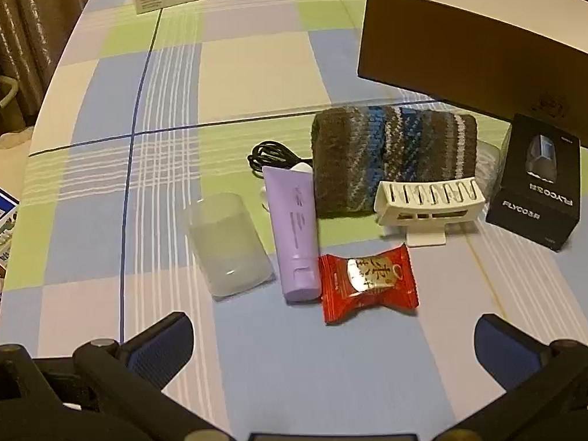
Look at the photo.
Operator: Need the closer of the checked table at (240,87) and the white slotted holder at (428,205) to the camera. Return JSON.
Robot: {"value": "white slotted holder"}
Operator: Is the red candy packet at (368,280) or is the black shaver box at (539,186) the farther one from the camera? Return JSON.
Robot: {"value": "black shaver box"}
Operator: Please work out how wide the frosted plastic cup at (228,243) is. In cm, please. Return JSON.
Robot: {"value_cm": 5}
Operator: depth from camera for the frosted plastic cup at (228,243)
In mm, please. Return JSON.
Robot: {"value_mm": 337}
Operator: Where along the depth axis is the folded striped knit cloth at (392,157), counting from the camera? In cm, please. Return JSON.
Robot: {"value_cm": 35}
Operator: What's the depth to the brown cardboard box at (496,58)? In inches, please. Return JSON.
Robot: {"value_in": 17}
